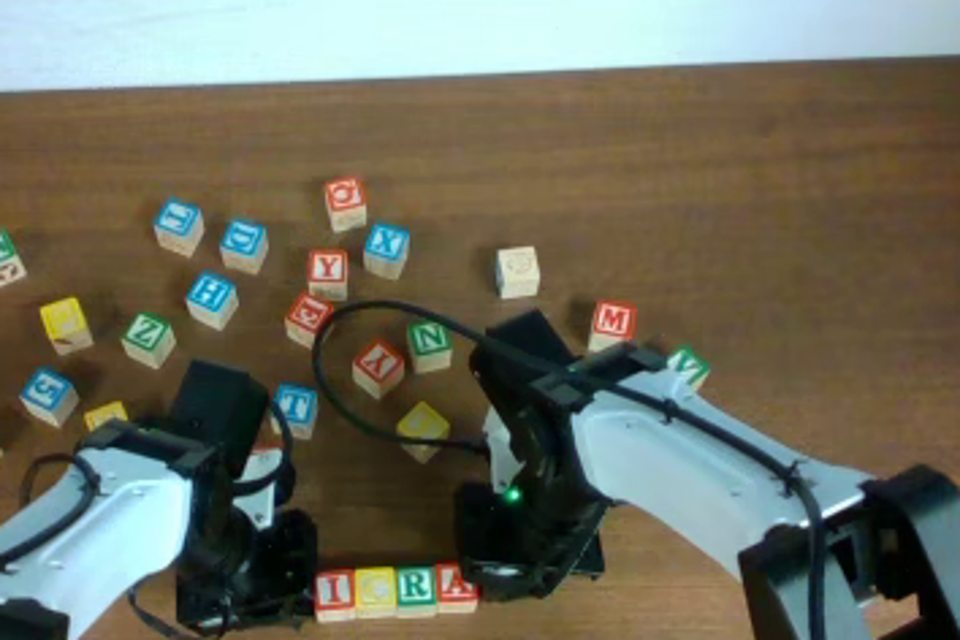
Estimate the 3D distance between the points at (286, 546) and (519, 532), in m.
0.16
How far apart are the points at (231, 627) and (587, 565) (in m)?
0.24
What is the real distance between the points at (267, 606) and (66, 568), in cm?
29.3
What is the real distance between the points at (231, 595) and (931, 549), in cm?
44.8
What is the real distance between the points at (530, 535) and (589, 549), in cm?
6.4
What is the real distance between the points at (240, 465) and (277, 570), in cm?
9.0
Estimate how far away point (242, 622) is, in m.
0.83
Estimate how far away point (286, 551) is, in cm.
83.2
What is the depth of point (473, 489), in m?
0.85
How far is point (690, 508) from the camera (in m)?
0.59
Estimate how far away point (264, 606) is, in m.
0.82
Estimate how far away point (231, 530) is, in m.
0.78
